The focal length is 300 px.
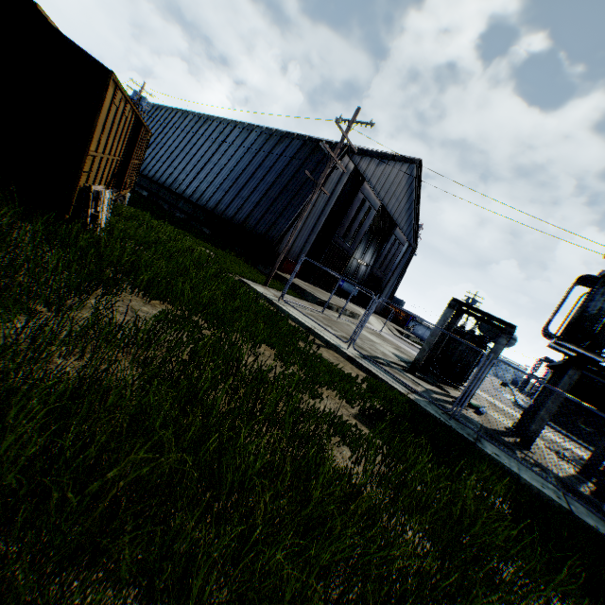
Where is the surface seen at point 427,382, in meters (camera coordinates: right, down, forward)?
(5.40, 3.44, 13.03)

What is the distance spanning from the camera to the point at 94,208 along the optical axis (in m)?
7.55

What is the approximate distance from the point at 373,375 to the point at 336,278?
22338 millimetres

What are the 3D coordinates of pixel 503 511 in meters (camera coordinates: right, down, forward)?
(2.96, 3.09, 4.46)

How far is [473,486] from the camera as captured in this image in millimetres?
4957

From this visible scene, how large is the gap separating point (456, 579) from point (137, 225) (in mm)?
12347

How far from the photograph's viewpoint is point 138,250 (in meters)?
7.83

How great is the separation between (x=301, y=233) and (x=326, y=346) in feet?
52.1

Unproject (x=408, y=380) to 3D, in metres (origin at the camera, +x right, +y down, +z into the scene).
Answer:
(3.92, 2.87, 11.15)

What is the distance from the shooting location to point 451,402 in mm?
11469

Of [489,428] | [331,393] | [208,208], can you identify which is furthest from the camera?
[208,208]

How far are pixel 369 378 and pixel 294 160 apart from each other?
21836mm

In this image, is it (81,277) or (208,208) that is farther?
(208,208)

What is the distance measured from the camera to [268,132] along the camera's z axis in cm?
2820

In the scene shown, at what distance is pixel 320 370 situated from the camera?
6.84 metres

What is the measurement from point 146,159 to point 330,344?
38.2 m

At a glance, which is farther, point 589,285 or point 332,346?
point 589,285

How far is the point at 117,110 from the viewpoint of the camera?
7676 mm

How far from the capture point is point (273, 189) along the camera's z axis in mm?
24797

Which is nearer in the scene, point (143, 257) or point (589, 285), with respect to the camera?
point (143, 257)

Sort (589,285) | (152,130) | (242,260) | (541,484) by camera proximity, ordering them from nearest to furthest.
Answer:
1. (541,484)
2. (589,285)
3. (242,260)
4. (152,130)

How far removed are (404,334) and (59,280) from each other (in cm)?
3528

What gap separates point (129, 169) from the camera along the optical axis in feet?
44.7
